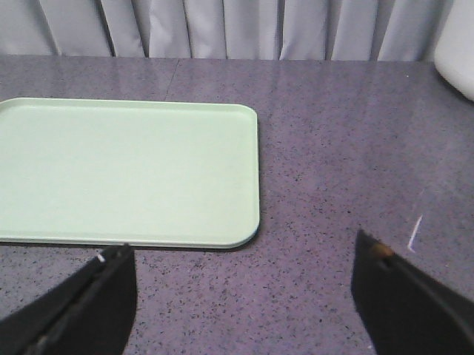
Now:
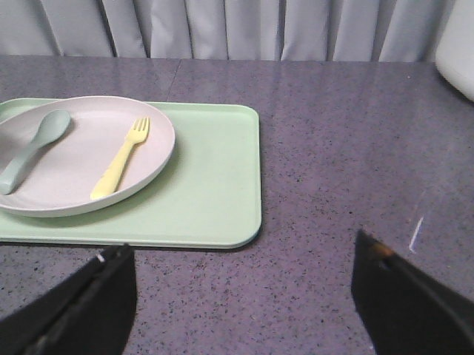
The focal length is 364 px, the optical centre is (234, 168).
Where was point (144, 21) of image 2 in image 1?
[142, 20]
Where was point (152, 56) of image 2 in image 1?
[151, 56]
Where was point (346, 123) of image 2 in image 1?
[344, 122]
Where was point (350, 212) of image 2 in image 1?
[349, 211]
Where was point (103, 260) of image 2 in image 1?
on the gripper
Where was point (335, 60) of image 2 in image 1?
[333, 59]
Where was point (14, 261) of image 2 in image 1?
[12, 261]
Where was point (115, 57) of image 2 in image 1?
[114, 56]
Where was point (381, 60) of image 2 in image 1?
[379, 59]
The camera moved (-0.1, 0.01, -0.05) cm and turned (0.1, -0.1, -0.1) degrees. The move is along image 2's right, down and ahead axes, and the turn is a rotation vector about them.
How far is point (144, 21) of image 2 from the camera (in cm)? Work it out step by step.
Match in image 1: (142, 20)
Lens distortion: small
Corrected for the turn = (142, 20) rotated by (-0.1, 0.1, 0.1) degrees = (143, 21)
Disparity in x = 143 - 144 = -1 px, too small to triangulate
Depth by eye ≈ 68.5 cm
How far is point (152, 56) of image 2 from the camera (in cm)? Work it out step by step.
Match in image 1: (151, 56)
Lens distortion: small
Corrected for the turn = (151, 56) rotated by (-0.1, 0.1, 0.1) degrees = (152, 57)
Disparity in y = 57 - 56 = 1 px, too small to triangulate
Depth by eye ≈ 71.3 cm
